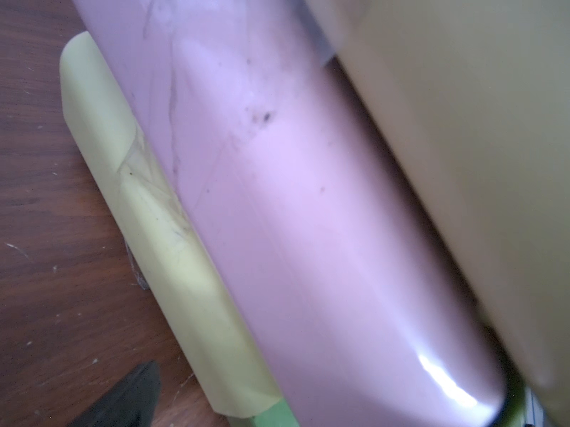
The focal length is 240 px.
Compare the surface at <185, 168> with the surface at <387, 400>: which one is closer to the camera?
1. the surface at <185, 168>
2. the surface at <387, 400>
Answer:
2
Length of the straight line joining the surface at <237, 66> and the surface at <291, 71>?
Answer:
1.5 centimeters
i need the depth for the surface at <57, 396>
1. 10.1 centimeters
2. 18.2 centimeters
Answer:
1
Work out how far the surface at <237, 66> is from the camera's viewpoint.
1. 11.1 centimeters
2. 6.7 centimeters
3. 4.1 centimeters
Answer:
2
